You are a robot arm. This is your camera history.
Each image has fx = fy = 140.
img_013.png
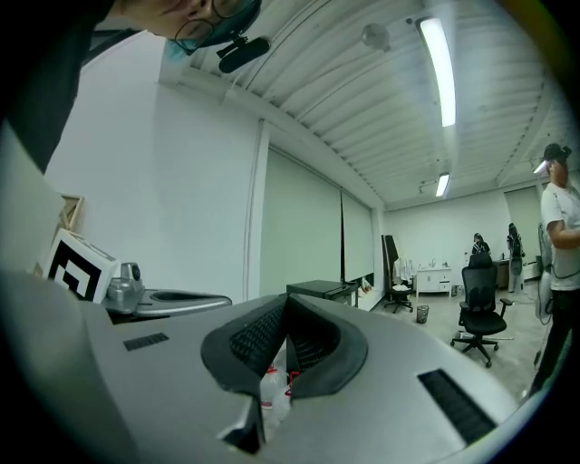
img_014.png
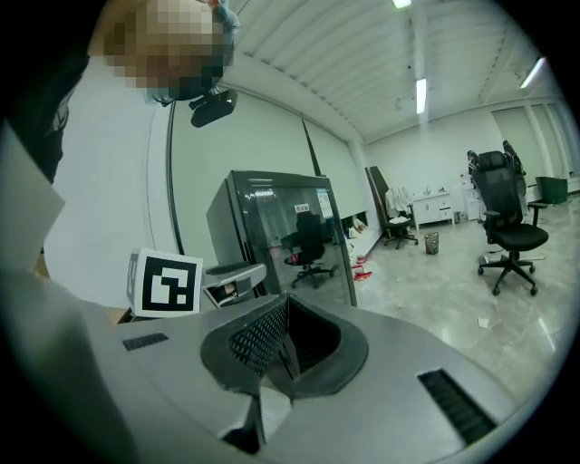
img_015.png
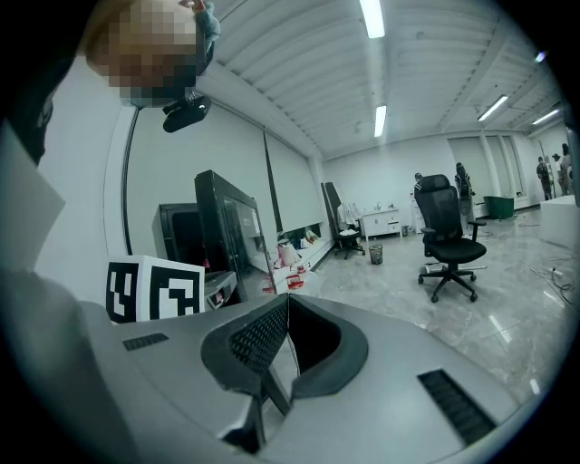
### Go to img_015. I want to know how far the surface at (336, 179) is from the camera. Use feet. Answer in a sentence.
I'd say 14 ft.

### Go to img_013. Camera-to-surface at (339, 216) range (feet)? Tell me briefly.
Estimated at 8 ft.

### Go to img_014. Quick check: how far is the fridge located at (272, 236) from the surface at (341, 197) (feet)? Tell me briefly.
Close to 8 ft.

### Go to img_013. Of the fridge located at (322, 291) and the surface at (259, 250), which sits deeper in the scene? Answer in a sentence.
It would be the surface at (259, 250).

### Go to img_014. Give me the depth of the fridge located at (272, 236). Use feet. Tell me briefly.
Somewhere near 1 ft.

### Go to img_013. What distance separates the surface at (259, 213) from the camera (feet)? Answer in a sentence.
It's 4 ft away.

